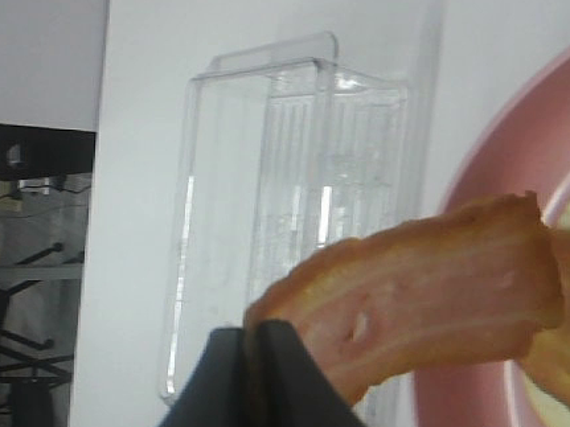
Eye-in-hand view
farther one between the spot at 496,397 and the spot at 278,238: The spot at 278,238
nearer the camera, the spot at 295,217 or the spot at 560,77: The spot at 560,77
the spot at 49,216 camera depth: 347.6 cm
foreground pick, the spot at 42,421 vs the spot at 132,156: The spot at 132,156
